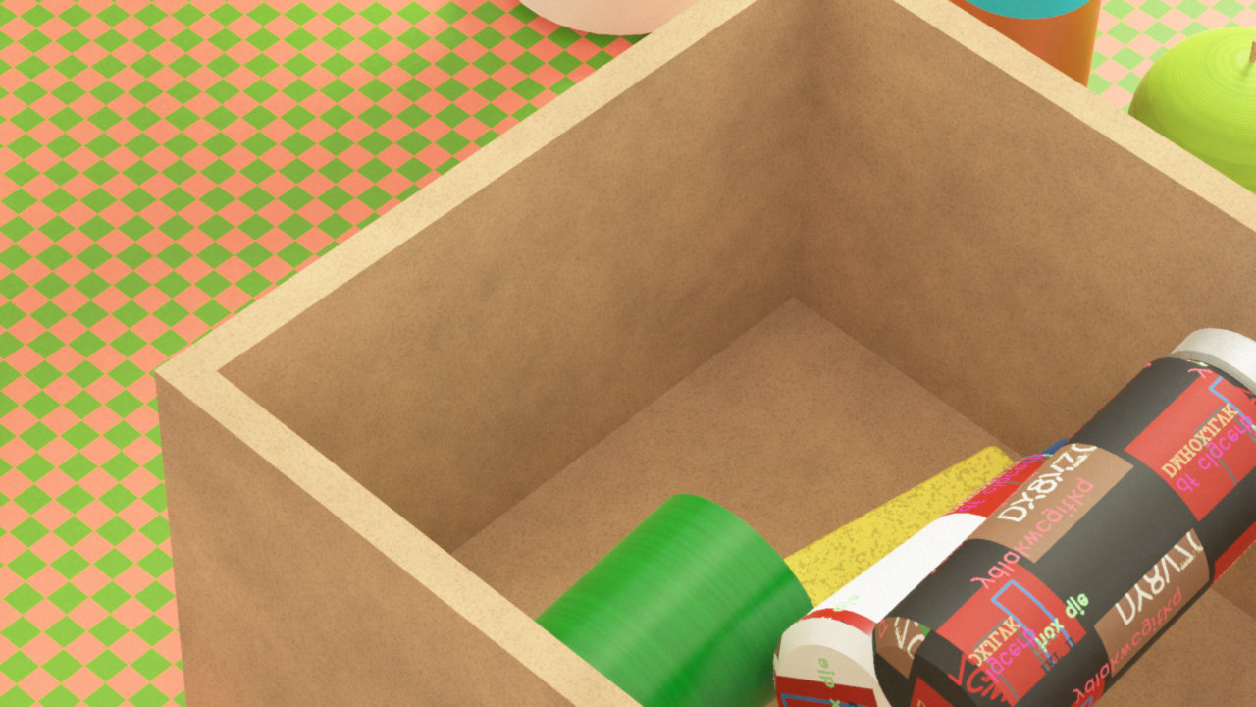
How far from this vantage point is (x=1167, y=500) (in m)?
1.10

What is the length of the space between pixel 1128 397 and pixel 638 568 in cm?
16.3

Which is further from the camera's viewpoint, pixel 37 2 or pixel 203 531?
pixel 37 2

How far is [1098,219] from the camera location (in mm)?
1243

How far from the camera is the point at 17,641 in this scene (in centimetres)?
128.0

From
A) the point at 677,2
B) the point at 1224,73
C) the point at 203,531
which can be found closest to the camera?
the point at 203,531

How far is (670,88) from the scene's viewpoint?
1.25 m

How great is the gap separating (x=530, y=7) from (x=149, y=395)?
0.25 metres

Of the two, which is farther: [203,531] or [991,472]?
[991,472]

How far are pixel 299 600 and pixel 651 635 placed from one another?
10.9 centimetres

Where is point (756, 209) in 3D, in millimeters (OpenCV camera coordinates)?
(46, -51, 1337)

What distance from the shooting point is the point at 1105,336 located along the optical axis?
1.27m

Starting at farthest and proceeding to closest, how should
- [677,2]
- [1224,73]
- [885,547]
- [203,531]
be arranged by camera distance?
[677,2] > [1224,73] > [885,547] > [203,531]

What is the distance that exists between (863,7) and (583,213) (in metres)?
0.12

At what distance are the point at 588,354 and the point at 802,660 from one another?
0.19 metres

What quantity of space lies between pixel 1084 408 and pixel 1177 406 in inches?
7.17

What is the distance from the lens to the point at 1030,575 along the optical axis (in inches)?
42.86

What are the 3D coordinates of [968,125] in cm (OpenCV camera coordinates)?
(11.4, -7.7, 126.6)

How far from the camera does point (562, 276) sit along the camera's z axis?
1261mm

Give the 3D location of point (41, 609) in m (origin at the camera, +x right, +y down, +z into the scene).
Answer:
(-0.201, 0.088, 1.290)

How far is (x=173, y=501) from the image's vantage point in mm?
1176

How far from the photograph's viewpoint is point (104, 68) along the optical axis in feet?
4.84
